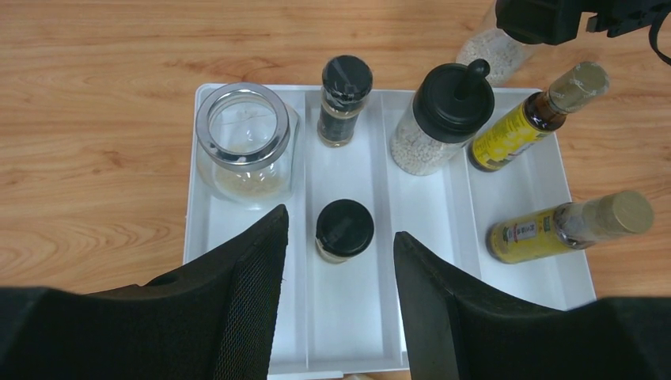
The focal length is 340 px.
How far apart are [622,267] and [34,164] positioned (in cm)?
62.3

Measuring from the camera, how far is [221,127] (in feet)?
0.83

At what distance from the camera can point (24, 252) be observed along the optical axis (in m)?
0.31

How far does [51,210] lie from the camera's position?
32.6cm

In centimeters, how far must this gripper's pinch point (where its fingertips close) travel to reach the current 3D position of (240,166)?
12.9

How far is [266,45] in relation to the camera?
1.309ft

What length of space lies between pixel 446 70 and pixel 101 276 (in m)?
0.36

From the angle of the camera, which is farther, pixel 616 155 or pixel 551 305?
pixel 616 155

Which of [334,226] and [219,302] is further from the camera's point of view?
[334,226]

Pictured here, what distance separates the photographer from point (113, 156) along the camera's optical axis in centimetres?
34.6

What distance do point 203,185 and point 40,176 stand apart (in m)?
0.17

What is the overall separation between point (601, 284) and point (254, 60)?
1.494ft

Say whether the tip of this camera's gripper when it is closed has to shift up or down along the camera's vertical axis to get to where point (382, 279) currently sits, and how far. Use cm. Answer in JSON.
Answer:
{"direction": "down", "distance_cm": 6.7}

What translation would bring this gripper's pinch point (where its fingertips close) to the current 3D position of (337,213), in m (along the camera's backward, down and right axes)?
(-0.092, -0.004, -0.002)

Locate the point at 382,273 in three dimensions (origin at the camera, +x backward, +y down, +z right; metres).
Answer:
(-0.339, 0.079, 0.041)

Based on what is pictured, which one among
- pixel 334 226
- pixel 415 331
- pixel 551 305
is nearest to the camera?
pixel 415 331

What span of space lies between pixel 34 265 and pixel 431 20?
19.93 inches

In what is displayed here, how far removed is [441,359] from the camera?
0.258 feet

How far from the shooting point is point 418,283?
4.03 inches

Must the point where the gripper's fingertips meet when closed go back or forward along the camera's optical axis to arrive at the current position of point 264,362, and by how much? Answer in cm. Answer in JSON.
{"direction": "back", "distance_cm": 4.1}

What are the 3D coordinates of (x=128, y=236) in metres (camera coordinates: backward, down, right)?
(-0.327, 0.041, -0.205)

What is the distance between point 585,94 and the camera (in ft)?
0.79

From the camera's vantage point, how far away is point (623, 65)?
0.45 metres

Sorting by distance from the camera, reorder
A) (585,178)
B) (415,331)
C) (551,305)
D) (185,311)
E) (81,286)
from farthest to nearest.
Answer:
(585,178) > (551,305) > (81,286) > (415,331) > (185,311)

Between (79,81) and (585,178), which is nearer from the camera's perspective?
(79,81)

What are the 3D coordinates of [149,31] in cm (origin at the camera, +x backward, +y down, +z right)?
(-38.8, -18.6, -22.1)

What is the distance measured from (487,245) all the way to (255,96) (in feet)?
0.89
